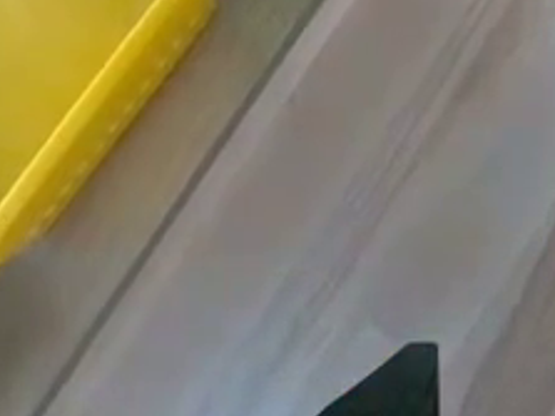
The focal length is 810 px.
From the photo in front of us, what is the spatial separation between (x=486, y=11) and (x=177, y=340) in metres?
0.217

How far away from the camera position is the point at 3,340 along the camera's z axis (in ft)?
0.859

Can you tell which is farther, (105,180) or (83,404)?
(83,404)

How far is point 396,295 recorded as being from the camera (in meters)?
0.388

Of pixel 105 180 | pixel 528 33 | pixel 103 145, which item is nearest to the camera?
pixel 103 145

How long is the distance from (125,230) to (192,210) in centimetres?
14.7

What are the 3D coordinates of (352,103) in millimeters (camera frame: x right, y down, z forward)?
(37, -50, 394)

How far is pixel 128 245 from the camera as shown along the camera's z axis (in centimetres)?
25.7

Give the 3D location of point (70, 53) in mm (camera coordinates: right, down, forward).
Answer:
(-59, -46, 263)

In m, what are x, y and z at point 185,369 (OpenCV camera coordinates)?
(-0.042, 0.078, 0.403)

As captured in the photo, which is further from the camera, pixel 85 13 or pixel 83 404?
pixel 83 404

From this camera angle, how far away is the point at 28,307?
261 mm

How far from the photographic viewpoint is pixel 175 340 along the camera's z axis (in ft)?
1.326

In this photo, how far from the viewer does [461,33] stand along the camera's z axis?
387 millimetres

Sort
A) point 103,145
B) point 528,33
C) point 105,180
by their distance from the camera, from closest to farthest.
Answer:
1. point 103,145
2. point 105,180
3. point 528,33

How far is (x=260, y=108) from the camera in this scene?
1.316 ft

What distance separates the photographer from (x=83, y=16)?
26.2cm

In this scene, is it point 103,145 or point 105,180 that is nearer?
point 103,145

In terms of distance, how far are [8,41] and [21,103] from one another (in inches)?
0.74

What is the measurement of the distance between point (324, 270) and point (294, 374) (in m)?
0.052

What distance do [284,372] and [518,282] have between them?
0.398 ft

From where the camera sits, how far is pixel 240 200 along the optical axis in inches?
15.80

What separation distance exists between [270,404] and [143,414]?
0.060 meters
